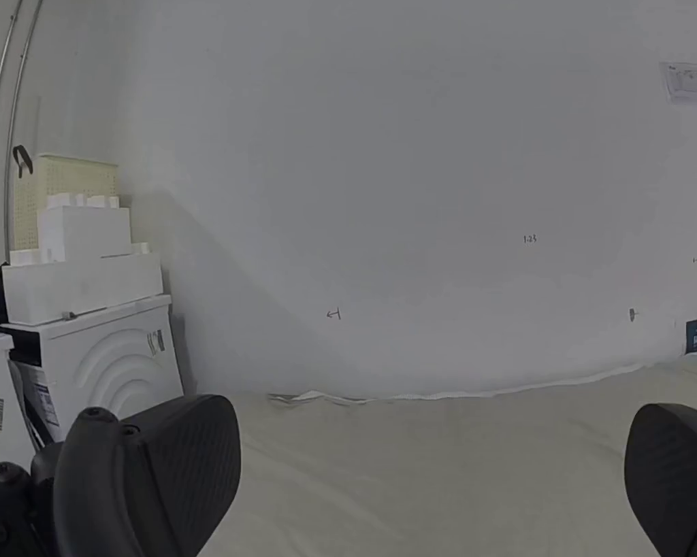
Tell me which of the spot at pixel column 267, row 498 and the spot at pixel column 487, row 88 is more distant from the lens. spot at pixel column 487, row 88
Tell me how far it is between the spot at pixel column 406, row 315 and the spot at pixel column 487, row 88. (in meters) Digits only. 0.771
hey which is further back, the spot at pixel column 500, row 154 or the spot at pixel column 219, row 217 spot at pixel column 219, row 217
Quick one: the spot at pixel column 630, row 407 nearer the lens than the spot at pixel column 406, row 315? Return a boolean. True
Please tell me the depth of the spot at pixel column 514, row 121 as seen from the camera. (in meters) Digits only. 1.039
